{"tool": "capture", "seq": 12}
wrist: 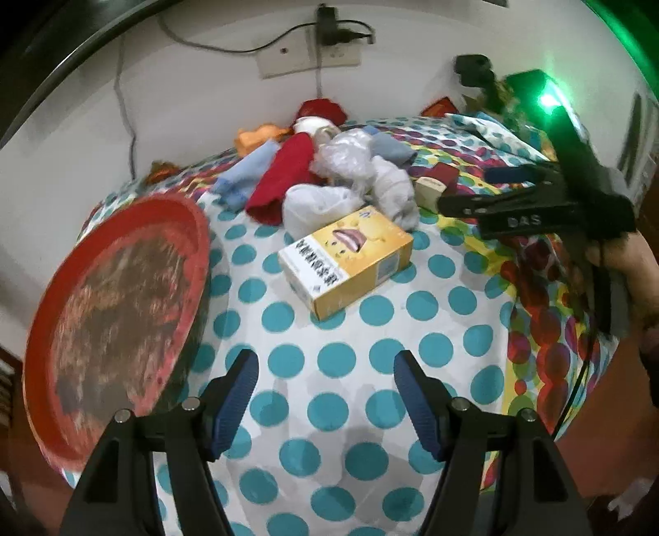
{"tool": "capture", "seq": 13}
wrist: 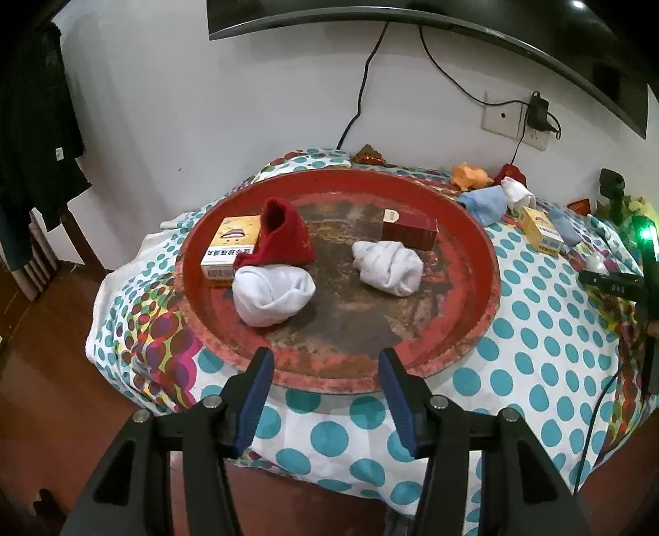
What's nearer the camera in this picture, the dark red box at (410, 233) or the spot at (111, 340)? The dark red box at (410, 233).
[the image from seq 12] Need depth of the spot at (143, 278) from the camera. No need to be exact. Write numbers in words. Twenty-two centimetres.
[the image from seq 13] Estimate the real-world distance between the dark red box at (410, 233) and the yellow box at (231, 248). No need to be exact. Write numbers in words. Nineteen centimetres.
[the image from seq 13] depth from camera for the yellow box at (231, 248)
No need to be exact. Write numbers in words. Twenty-three centimetres.
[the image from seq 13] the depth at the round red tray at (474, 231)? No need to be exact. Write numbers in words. Twenty-four centimetres.
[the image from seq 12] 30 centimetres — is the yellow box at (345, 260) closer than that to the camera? Yes.
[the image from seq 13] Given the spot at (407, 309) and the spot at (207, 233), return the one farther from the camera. The spot at (207, 233).
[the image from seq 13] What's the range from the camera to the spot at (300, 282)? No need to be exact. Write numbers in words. Nineteen centimetres.
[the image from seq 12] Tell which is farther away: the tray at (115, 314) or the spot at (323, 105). The spot at (323, 105).
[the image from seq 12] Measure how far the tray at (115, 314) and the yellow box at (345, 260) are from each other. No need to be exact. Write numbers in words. Twenty-four centimetres.
